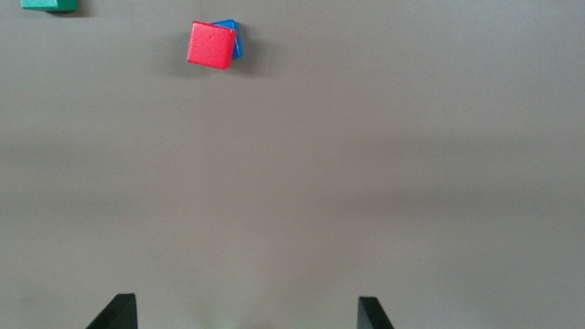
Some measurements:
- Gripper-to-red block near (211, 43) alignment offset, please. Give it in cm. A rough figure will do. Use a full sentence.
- To point right at the red block near (211, 43), I need to shift 6 cm left and 18 cm up.
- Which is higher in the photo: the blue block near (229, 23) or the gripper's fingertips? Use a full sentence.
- The blue block near (229, 23) is higher in the photo.
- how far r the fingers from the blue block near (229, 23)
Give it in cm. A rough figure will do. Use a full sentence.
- The blue block near (229, 23) is located 42 cm from the end effector's fingertips.
